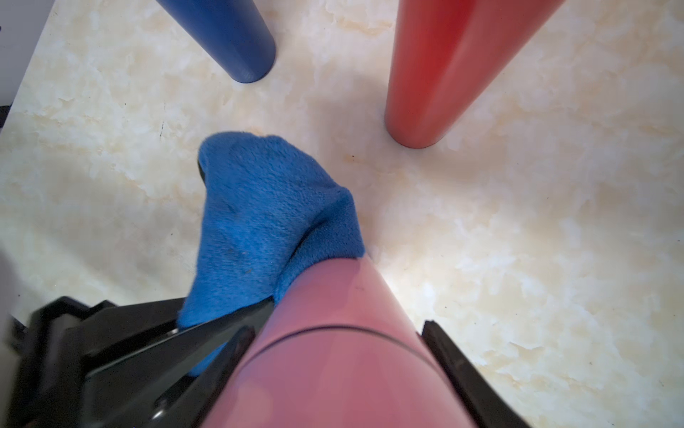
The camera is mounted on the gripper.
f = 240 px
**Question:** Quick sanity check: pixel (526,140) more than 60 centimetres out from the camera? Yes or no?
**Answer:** no

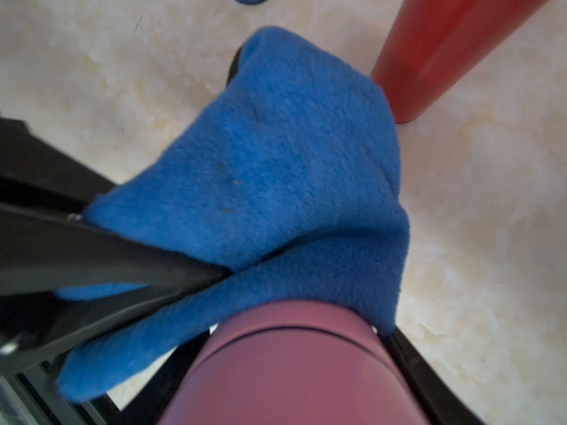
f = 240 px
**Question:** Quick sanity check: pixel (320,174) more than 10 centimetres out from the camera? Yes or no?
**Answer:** no

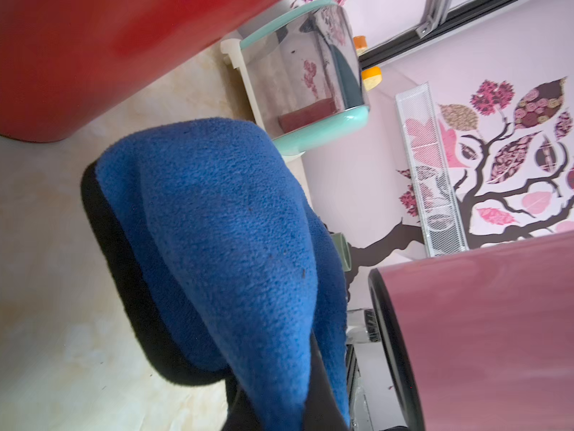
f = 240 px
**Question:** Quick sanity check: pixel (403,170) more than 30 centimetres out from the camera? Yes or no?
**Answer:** yes

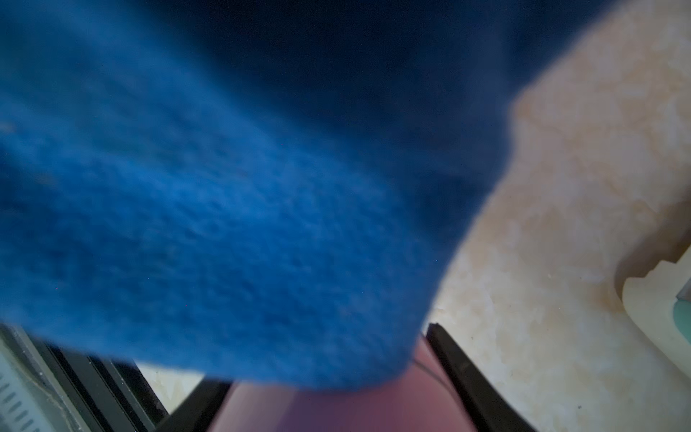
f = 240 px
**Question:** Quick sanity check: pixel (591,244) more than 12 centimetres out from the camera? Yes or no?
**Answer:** yes

